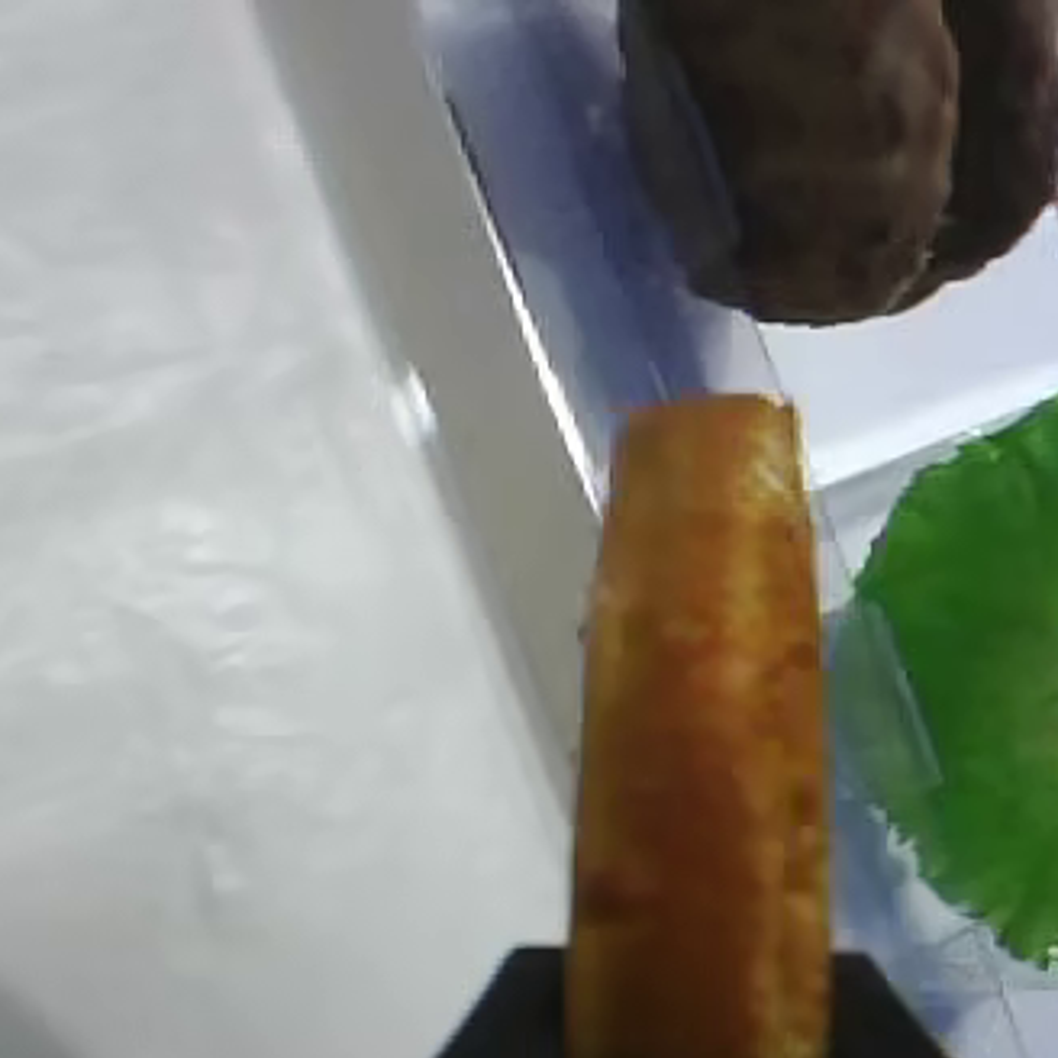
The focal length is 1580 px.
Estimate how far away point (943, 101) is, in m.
0.26
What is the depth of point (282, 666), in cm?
26.0
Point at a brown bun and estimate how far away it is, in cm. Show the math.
Position in the image: (698, 959)
Opposite edges: (569, 964), (827, 964)
Span in pixels = 827 - 569 = 258 px
Physical span ≈ 1.6 cm
Depth = focal length · physical span / span in pixels = 1580 · 1.6 / 258 = 9.8 cm
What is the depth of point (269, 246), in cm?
27.0
